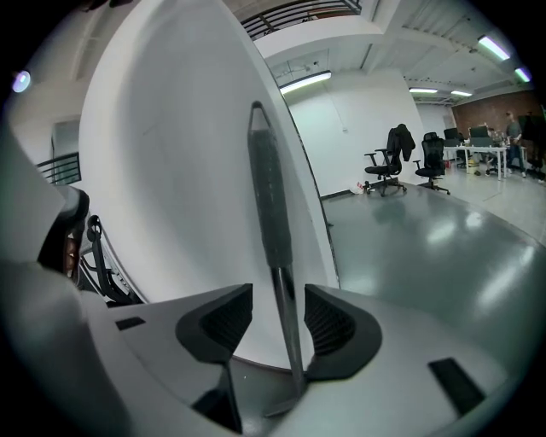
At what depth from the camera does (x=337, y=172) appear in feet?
8.111

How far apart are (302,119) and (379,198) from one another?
2.141 m

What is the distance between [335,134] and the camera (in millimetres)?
2175

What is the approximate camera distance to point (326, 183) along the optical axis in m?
2.641

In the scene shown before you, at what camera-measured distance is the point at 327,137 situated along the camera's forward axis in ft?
7.391

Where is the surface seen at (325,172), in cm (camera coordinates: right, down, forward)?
(107.7, -101.3, 255.4)

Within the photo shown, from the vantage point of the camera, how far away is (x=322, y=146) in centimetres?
235.0

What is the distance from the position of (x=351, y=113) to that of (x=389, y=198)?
1.858 meters

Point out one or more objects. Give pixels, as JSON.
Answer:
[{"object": "white wall", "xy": [161, 171]}, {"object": "broom handle", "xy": [269, 201]}]

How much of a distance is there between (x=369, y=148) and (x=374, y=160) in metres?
0.281

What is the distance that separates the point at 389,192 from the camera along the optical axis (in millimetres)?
1780

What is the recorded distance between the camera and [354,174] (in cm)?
236.7

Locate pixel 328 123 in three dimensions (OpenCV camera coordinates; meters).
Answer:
(1.068, -1.958, 2.127)

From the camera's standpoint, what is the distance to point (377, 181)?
225.0 centimetres
